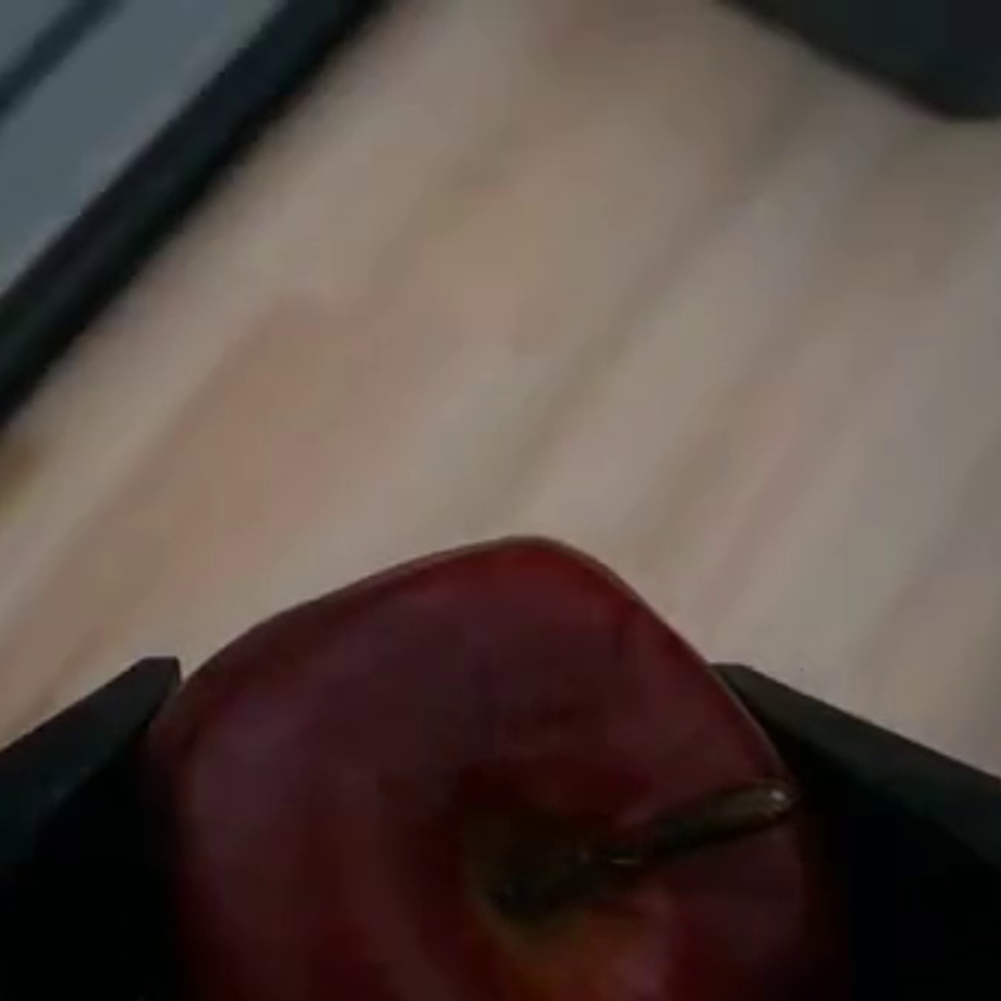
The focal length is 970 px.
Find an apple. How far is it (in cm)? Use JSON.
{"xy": [499, 882], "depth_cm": 7.3}
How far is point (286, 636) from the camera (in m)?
0.082
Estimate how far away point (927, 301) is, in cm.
25.0
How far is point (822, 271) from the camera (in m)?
0.257
